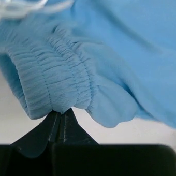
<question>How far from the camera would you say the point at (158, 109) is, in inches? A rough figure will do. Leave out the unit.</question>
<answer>14</answer>
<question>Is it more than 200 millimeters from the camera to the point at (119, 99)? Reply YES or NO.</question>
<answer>YES</answer>
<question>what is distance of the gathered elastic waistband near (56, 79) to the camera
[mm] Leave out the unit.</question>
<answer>153</answer>
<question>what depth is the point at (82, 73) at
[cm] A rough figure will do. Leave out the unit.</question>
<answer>17</answer>
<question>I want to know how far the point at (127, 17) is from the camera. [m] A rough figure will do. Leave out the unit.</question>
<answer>0.27</answer>
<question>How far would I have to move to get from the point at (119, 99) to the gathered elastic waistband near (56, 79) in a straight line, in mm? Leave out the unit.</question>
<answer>131</answer>
